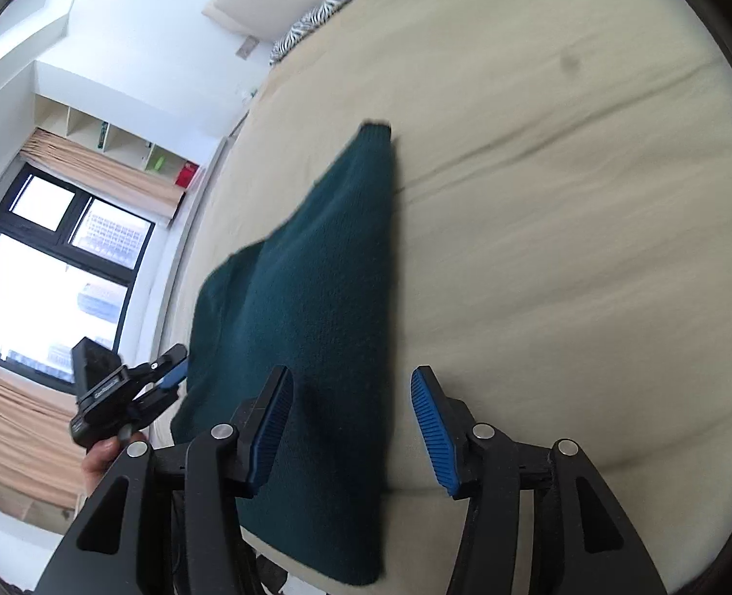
Looking at this photo, would you say the spot at pixel (358,82) is nearer to the camera than the spot at pixel (319,448)?
A: No B: Yes
A
Estimate depth: the spot at pixel (420,62).
A: 9.4 inches B: 4.9 inches
A
Is the spot at pixel (162,340) less than 25 inches away from where the picture was taken?
A: No B: Yes
A
Which is at less depth: the spot at pixel (587,413) or the spot at pixel (433,501)?
A: the spot at pixel (433,501) B: the spot at pixel (587,413)
B
Now find how far the spot at pixel (358,82) is from the spot at pixel (411,444).
A: 5.1 inches B: 15.8 inches C: 9.0 inches
B
